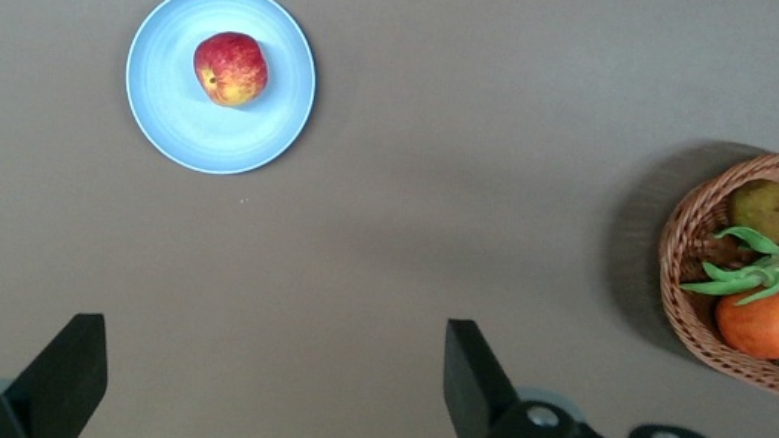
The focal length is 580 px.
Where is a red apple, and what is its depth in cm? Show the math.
Position in the image: (231, 67)
Endpoints: (215, 34), (248, 101)
Size in pixels = √((248 - 215)² + (101 - 34)²) = 75 px
True size ≈ 7.2 cm
Depth = focal length · true size / size in pixels = 580 · 7.2 / 75 = 55.7 cm
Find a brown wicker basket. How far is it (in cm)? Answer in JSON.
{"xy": [681, 275], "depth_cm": 60.6}
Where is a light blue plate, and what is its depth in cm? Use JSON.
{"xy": [176, 115], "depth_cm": 62.5}
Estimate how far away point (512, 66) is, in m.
0.62
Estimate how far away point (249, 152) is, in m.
0.62
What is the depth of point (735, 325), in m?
0.59
